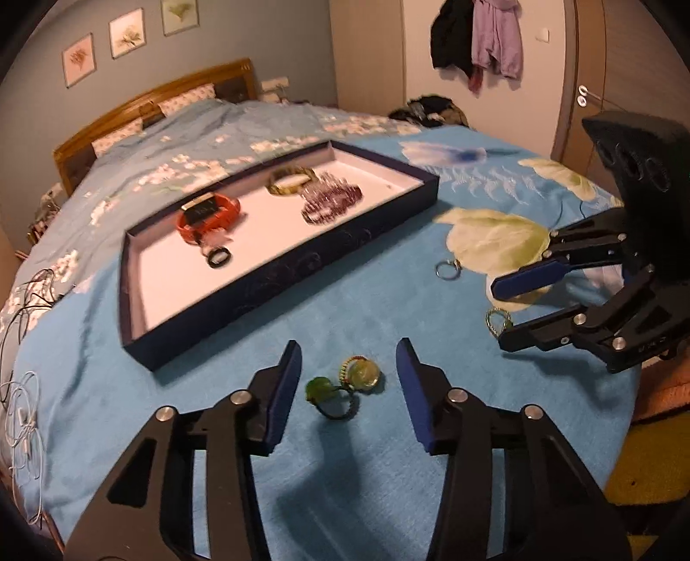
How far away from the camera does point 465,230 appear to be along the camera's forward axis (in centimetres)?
22.1

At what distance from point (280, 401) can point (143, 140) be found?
1938 millimetres

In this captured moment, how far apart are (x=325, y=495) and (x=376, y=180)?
0.993 feet

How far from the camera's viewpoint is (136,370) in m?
0.14

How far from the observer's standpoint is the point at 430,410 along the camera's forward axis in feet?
0.23

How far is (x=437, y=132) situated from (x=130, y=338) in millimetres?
570

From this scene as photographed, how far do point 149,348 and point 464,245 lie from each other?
0.815ft

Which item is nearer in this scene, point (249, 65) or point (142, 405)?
point (142, 405)

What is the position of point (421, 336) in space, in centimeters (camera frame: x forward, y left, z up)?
(15.3, -4.4, -3.5)

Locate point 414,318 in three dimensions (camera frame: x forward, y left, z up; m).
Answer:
(0.163, -0.042, -0.025)

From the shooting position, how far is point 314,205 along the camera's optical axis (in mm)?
256

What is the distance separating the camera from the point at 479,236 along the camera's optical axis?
216 millimetres

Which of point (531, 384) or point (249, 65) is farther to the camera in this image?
point (249, 65)

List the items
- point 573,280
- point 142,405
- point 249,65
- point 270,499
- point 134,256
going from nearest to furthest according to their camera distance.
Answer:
1. point 270,499
2. point 142,405
3. point 573,280
4. point 134,256
5. point 249,65

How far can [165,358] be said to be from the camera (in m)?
0.14

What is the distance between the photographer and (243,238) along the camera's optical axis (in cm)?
23.3

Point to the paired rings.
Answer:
[345,386]

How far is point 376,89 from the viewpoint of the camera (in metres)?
1.83
